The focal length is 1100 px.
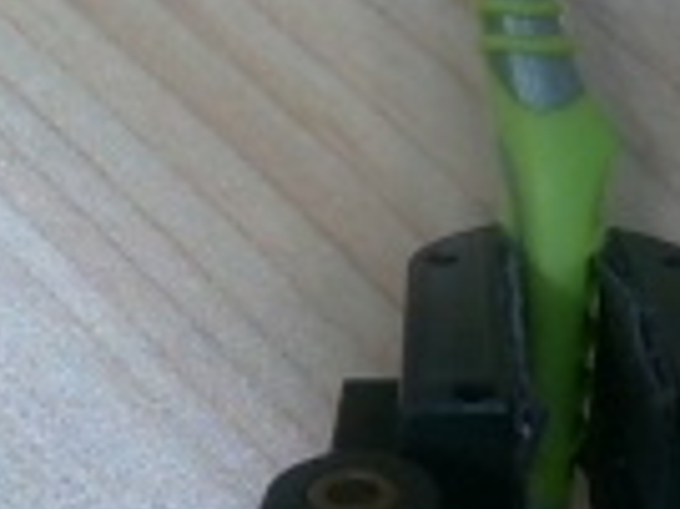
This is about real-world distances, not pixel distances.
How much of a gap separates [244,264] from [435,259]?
0.92 inches

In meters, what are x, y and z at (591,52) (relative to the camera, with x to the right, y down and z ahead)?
(0.028, -0.022, 0.117)

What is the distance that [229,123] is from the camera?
0.12 m

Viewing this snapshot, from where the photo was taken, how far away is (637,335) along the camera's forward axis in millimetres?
83

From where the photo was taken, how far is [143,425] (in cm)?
11.9

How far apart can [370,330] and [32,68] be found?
0.149 feet

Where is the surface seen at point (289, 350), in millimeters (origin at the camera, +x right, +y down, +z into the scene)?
(-5, 10, 118)

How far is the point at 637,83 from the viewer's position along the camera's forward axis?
11.7 centimetres

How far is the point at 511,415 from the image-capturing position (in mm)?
76

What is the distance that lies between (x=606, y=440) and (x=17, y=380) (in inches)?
2.52

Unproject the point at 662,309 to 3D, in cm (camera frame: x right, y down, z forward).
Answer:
(2.6, 0.4, 8.4)

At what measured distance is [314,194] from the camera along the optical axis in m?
0.12

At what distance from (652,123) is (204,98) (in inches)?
1.90

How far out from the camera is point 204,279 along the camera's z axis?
119 millimetres

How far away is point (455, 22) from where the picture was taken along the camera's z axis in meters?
0.12

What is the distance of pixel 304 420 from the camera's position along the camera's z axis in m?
0.12
